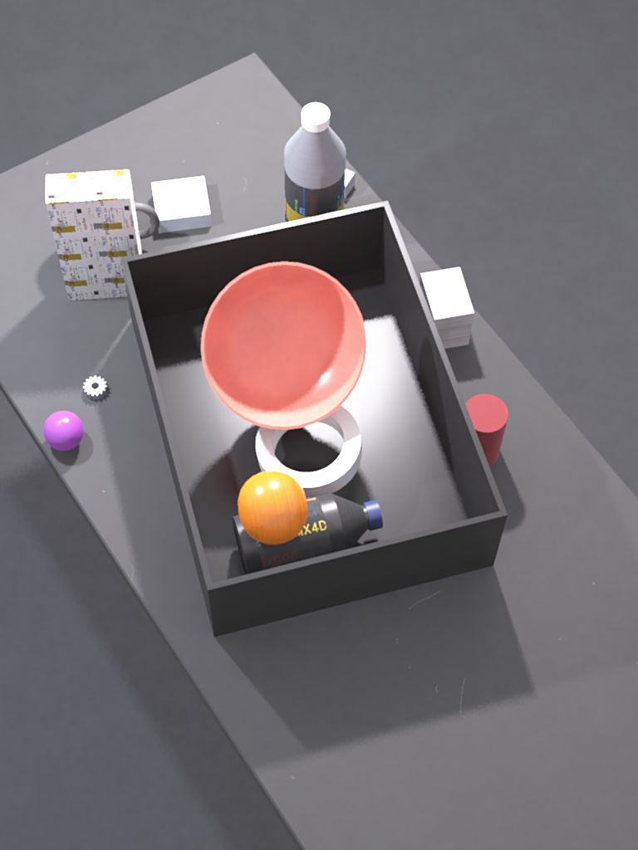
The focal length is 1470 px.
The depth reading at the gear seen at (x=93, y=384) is 1.6 meters.
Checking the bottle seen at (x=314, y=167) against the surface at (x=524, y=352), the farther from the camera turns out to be the surface at (x=524, y=352).
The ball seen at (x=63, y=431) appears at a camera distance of 1.6 meters.
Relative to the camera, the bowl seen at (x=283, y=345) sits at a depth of 1.6 meters.
